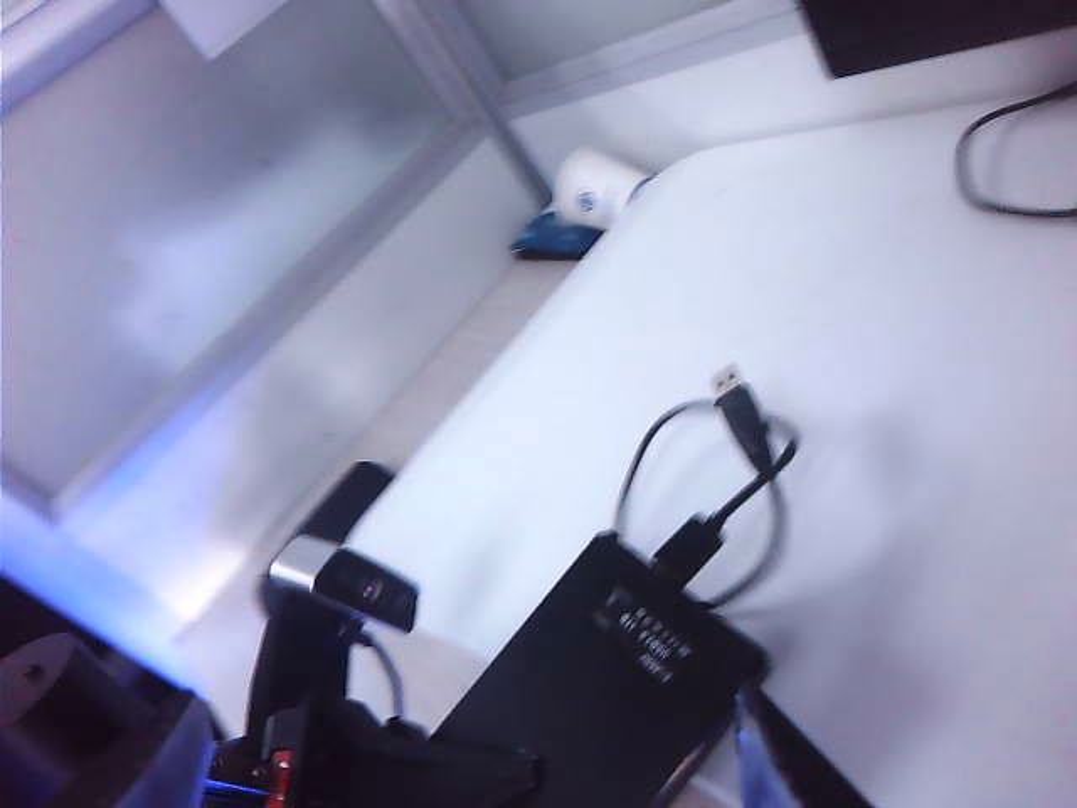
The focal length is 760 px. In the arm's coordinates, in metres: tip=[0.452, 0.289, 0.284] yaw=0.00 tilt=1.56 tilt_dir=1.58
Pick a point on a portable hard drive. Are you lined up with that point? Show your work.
Portable hard drive: pixel (615, 682)
Where the gripper would land, going straight down: below the image
Offset right in the image ≈ -0.049 m
Offset up in the image ≈ 0.113 m
Image right, in the arm's axes = (cos(yaw), sin(yaw)) = (cos(0.00), sin(0.00)) = (1.000, 0.000)
Image up, in the arm's axes = (-sin(yaw), cos(yaw)) = (0.000, 1.000)
Move = offset right × image right + offset up × image up = -0.049 × (1.000, 0.000) + 0.113 × (0.000, 1.000) = (-0.049, 0.113) m
Target = tip + move = (0.452, 0.289) + (-0.049, 0.113) = (0.403, 0.402) m
Distance to move = √((-0.049)² + 0.113²) = 0.123 m
Lined up (within 0.02 m)? 0.123 ≥ 0.02, so no
